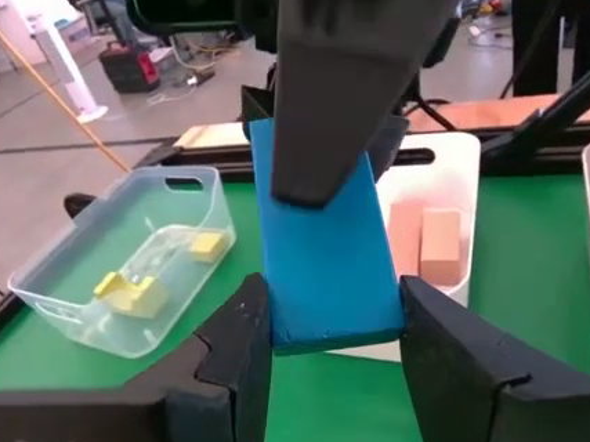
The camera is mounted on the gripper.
Comparing how far pixel column 307, row 380 and pixel column 129, row 125 are from the camera, the nearer is pixel column 307, row 380.
Of pixel column 18, row 171 and pixel column 6, row 234, the one in front from the camera's view is pixel column 6, row 234.
A string stretched from pixel column 82, row 323 to pixel column 18, row 171 would measure 347 cm.
Given pixel column 82, row 323 and pixel column 118, row 37, the farther one from the lens is pixel column 118, row 37.
